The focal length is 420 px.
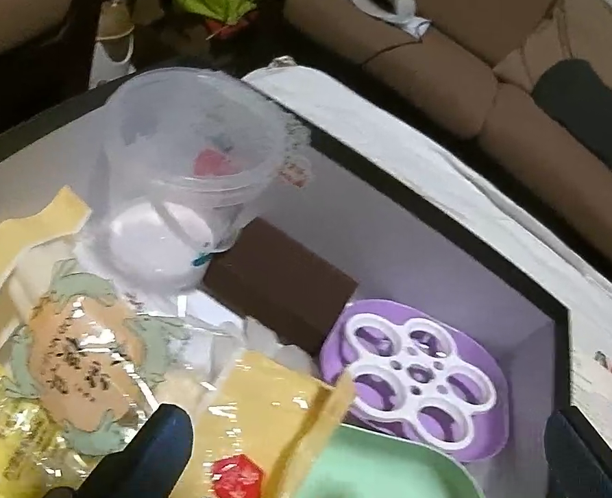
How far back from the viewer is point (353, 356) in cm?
25.3

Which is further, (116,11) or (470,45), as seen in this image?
(470,45)

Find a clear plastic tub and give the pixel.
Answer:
[186,167]

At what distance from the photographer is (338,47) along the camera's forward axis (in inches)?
38.40

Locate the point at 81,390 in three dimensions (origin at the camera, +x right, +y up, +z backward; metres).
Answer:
(-0.103, -0.060, -0.162)

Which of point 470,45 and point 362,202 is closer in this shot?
point 362,202

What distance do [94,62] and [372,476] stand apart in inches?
43.57

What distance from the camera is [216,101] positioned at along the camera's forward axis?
0.855 feet

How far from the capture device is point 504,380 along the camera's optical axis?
0.271 m

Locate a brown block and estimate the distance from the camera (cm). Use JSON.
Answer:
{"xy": [282, 277], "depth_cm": 29.5}

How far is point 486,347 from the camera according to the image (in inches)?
11.81

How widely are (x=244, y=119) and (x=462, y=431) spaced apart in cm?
23.9

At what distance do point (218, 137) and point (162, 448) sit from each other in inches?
8.53

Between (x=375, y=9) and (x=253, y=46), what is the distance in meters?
0.375

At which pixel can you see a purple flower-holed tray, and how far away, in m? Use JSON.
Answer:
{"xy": [419, 387], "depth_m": 0.245}

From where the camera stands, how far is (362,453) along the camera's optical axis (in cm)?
20.2

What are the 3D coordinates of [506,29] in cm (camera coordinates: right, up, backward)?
(66.2, 78.5, -120.7)

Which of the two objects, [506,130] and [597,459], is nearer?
[597,459]

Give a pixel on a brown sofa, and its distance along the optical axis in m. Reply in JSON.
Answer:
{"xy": [542, 71], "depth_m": 1.161}

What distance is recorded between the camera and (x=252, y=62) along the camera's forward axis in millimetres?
1169

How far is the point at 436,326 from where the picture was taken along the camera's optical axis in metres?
0.300

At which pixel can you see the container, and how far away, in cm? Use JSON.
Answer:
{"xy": [439, 215], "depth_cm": 26.8}
